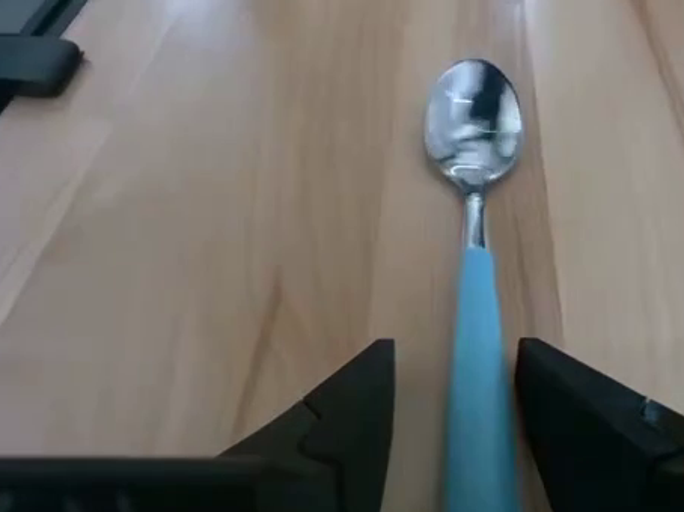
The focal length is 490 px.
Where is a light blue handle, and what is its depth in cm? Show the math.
Pixel: (481, 444)
Edge pixels: (449, 395), (509, 395)
Apparent span = 509 − 449 = 60 px
True span ≈ 1.2 cm
Depth = focal length × true span ÷ apparent span = 490 × 1.2 ÷ 60 = 9.8 cm
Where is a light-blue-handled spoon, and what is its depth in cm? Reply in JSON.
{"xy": [473, 119], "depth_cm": 13.4}
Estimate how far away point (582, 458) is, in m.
0.075
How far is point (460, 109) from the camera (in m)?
0.136
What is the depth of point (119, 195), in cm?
13.6
